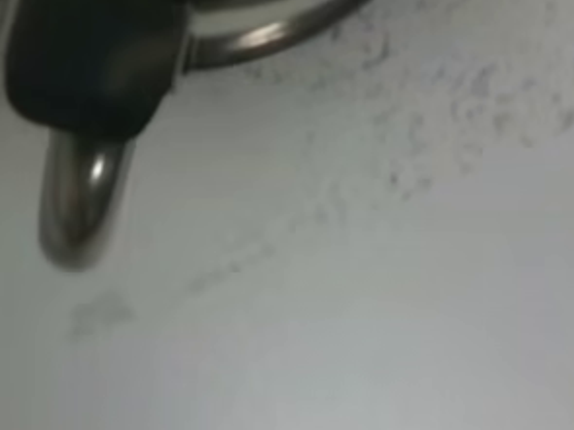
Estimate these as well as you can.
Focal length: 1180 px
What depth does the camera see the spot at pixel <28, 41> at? 11.4 centimetres from the camera.
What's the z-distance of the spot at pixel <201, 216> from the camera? It's 21.3 centimetres away.
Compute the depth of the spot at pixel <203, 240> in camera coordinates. About 21.4 centimetres from the camera.
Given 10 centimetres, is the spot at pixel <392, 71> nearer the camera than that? no
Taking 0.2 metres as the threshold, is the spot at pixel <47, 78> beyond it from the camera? no
